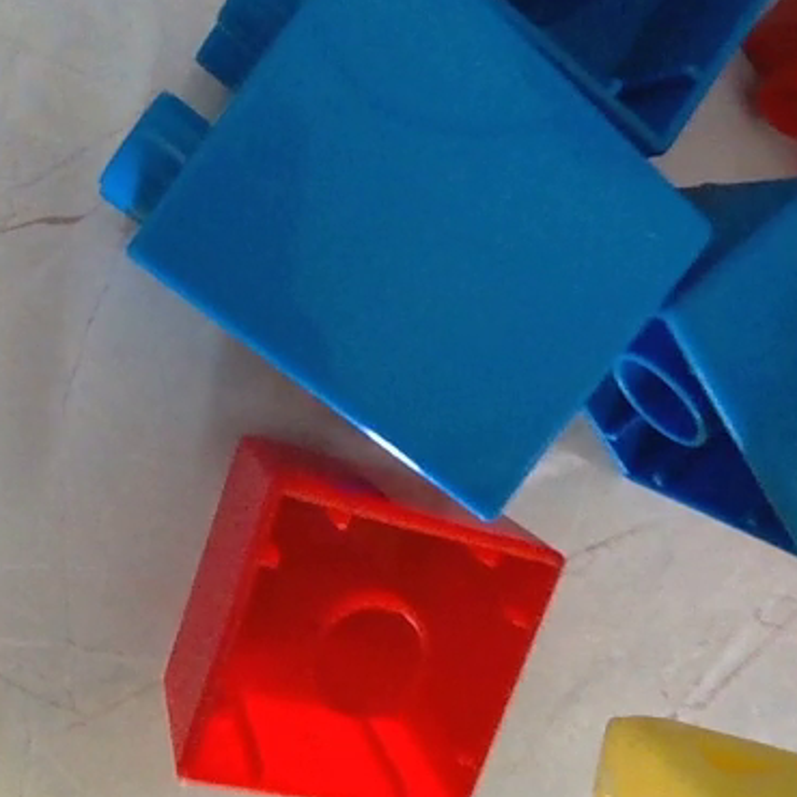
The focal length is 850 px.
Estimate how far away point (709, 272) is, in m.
0.072
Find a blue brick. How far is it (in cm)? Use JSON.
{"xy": [408, 214], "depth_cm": 6.5}
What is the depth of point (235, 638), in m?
0.079
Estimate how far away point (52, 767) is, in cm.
10.4
